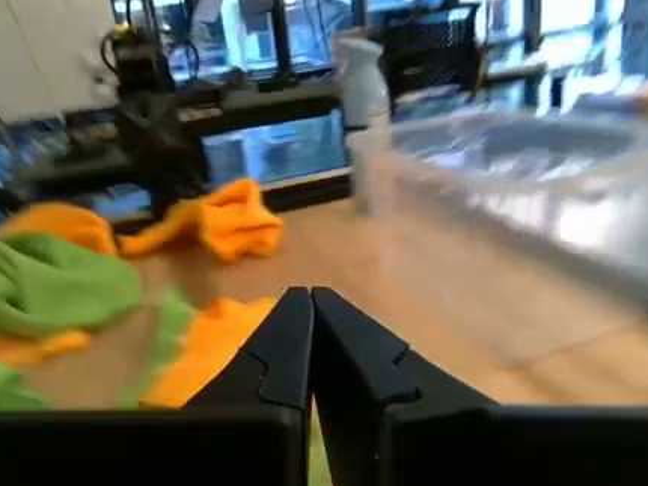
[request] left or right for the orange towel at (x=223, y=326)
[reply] left
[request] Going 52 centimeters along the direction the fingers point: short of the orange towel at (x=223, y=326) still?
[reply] no
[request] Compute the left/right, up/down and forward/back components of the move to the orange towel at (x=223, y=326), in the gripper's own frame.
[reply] left 4.5 centimeters, down 15.0 centimeters, forward 22.8 centimeters
